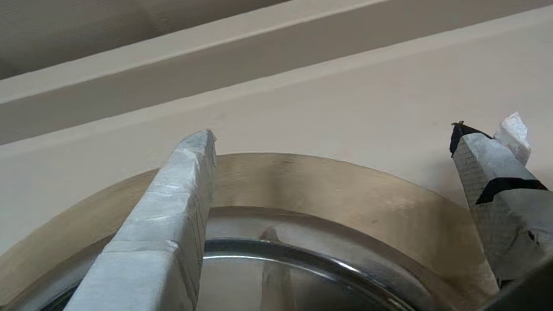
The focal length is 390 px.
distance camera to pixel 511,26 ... 6.4 inches
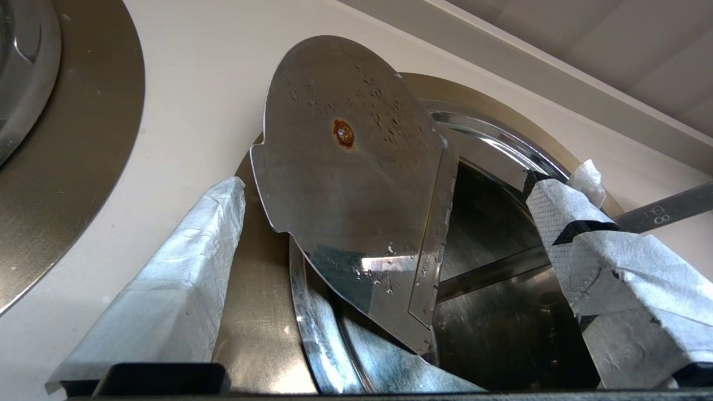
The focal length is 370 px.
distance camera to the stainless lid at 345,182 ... 6.1 inches
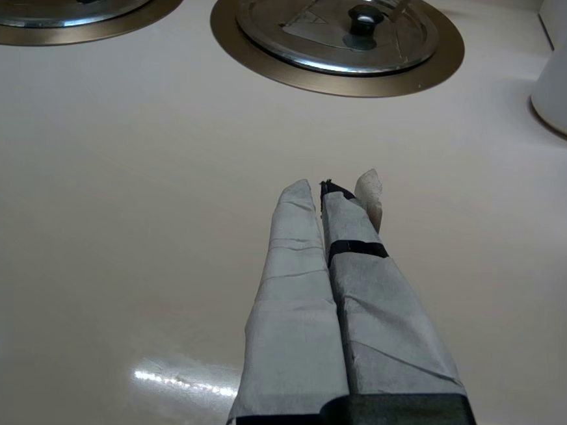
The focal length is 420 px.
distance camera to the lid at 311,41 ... 17.6 inches
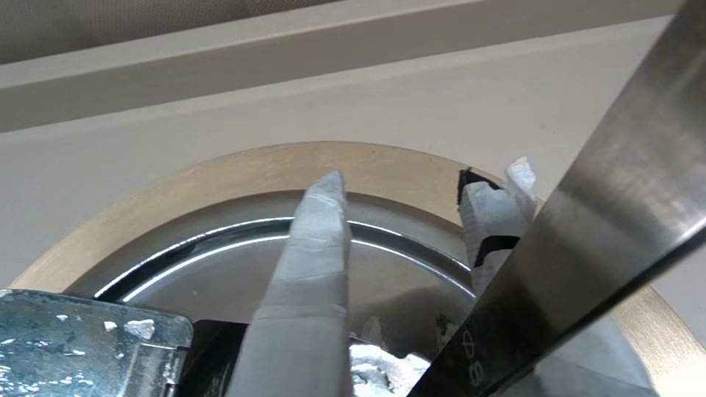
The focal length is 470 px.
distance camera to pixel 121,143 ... 8.7 inches
